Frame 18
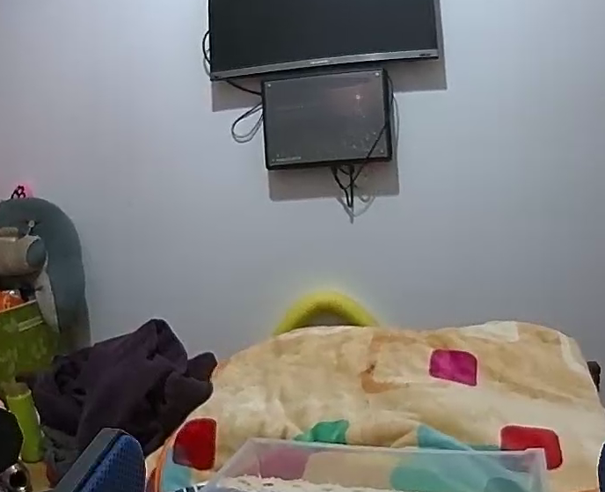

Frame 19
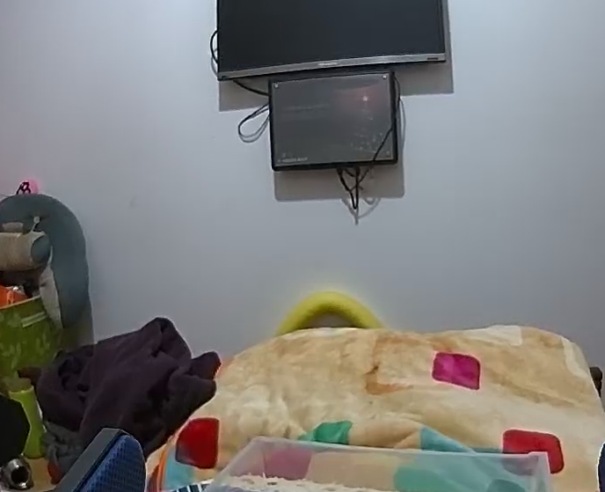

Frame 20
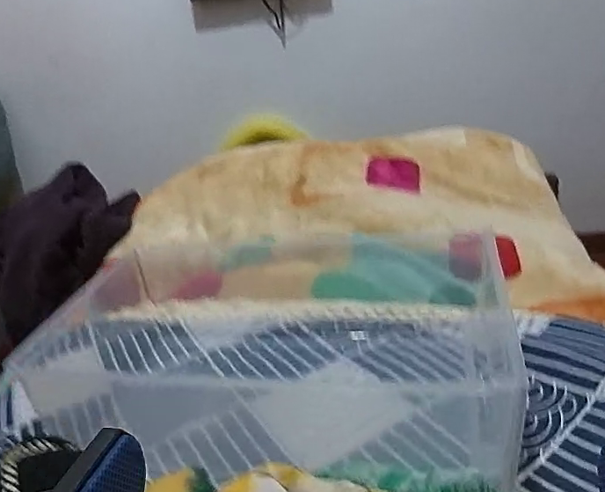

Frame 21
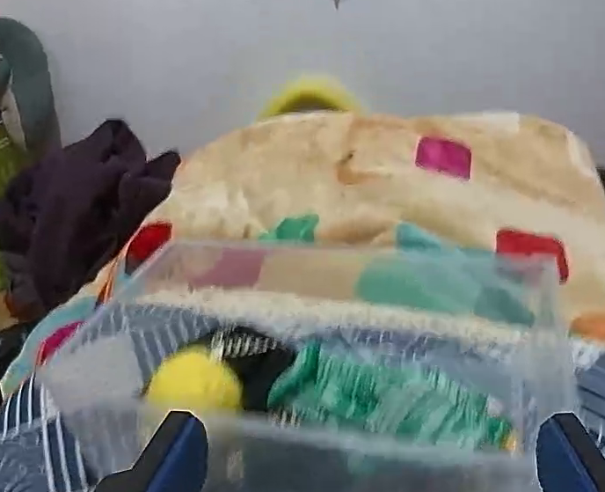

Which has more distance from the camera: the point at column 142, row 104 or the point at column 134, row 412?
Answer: point at column 142, row 104
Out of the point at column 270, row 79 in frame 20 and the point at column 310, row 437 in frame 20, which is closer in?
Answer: point at column 310, row 437 in frame 20
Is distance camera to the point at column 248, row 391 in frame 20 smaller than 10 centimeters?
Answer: No.
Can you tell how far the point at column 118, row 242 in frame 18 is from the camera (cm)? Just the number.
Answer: 190
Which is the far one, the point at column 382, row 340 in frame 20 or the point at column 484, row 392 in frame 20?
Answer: point at column 382, row 340 in frame 20
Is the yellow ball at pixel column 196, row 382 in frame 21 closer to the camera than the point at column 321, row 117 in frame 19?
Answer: Yes.
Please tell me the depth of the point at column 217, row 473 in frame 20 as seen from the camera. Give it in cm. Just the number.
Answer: 25
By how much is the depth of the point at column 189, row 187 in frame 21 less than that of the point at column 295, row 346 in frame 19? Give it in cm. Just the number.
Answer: 19
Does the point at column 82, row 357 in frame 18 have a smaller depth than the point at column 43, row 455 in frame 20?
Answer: No.
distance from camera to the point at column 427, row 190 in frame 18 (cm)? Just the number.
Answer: 166
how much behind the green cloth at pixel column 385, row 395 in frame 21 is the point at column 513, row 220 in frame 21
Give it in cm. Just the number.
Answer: 42
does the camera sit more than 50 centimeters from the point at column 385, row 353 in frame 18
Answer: Yes.
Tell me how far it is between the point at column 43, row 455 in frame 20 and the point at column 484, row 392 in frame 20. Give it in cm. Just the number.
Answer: 19
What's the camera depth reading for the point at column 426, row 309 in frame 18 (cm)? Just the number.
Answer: 171
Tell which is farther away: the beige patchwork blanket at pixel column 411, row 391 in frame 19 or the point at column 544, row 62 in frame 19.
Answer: point at column 544, row 62 in frame 19
